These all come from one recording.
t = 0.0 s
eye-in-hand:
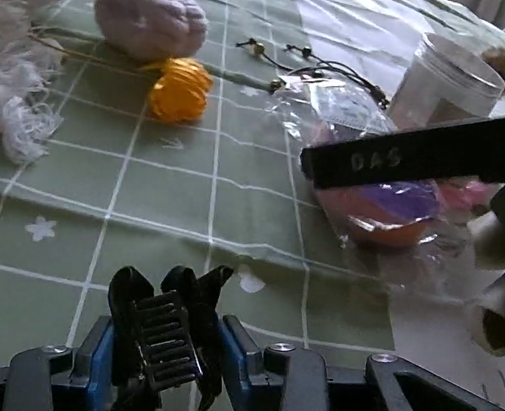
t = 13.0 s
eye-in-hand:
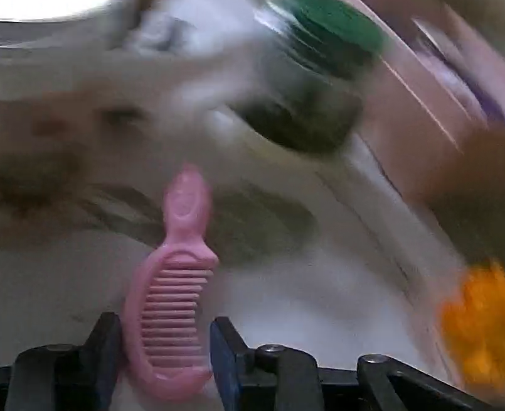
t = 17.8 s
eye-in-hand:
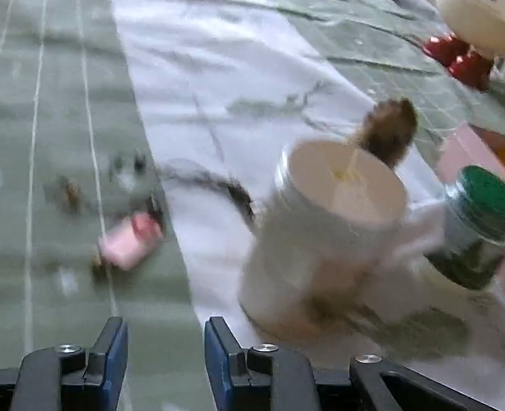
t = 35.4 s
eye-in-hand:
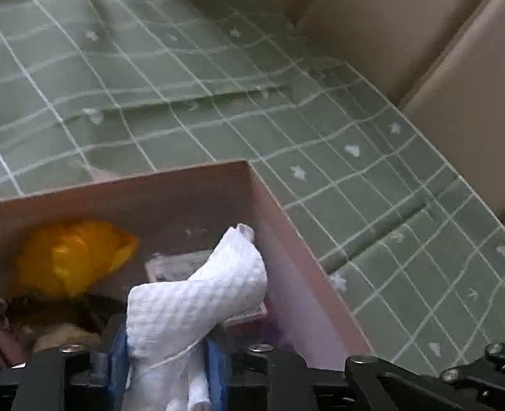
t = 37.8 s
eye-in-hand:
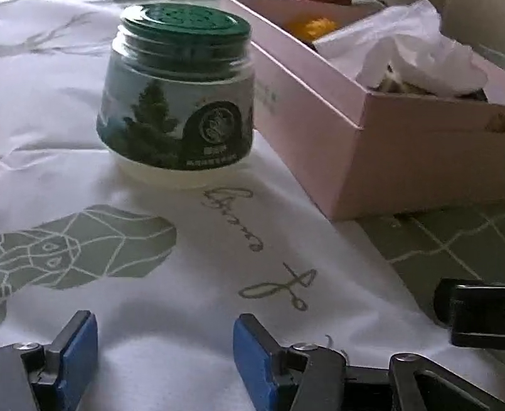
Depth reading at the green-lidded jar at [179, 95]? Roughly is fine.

about 0.20 meters

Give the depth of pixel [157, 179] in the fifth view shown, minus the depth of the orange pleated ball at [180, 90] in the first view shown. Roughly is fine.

-0.05 meters

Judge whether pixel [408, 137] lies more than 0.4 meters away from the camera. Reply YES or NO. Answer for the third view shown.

NO

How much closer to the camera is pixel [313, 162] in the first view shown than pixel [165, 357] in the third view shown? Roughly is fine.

0.04 meters

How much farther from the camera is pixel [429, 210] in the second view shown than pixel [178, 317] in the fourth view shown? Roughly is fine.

0.16 meters

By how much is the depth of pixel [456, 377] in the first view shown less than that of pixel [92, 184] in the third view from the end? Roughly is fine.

0.11 meters

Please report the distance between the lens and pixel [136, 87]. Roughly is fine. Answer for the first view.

about 0.30 meters

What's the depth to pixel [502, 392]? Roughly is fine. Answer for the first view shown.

about 0.22 meters

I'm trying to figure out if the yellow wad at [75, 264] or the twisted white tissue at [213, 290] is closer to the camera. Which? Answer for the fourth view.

the twisted white tissue

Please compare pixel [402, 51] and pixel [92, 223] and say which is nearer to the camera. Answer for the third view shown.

pixel [92, 223]

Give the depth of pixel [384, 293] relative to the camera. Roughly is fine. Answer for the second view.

about 0.22 meters

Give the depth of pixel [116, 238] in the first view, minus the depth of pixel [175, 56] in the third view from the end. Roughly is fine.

-0.33 meters

